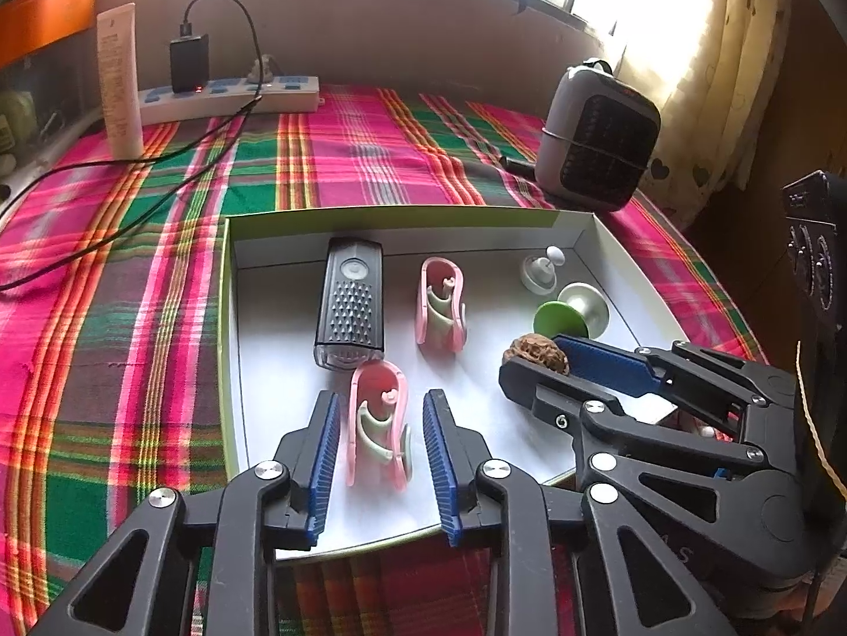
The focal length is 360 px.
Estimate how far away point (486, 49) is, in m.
0.453
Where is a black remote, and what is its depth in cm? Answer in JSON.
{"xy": [350, 305], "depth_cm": 14.7}
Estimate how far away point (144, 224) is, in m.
0.193
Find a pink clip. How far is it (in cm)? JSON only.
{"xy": [379, 423], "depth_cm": 12.4}
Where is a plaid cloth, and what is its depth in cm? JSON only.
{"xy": [89, 286], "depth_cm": 15.7}
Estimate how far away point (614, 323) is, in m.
0.201
